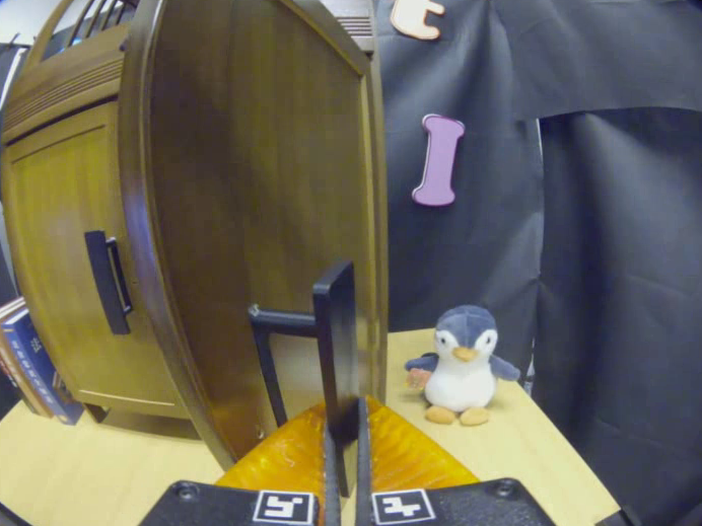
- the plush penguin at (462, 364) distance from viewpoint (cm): 45.8
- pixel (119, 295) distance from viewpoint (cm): 30.4
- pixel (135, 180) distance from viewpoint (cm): 8.4
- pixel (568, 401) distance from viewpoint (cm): 71.6
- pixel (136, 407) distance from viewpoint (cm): 38.1
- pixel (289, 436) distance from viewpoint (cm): 10.5
